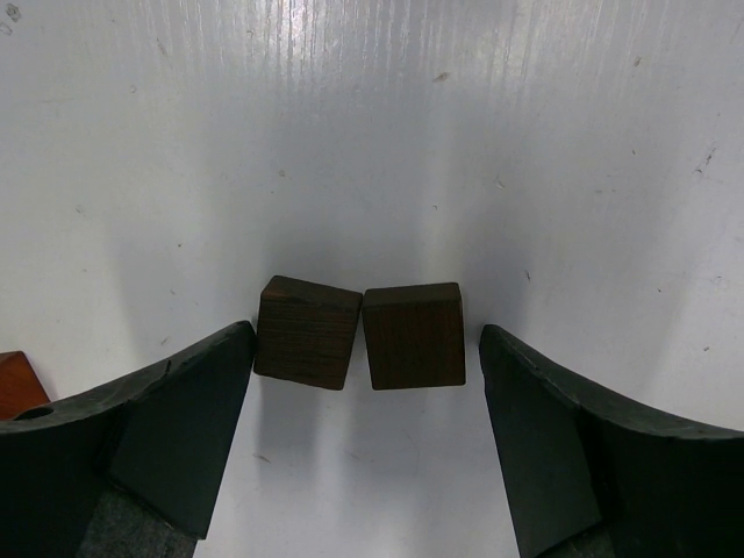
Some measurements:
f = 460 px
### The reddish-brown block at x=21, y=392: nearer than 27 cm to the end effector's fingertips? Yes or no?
Yes.

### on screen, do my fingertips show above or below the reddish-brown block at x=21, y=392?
Above.

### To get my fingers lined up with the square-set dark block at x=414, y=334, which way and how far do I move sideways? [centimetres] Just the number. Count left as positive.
-1.5

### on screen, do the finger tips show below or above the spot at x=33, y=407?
Above.

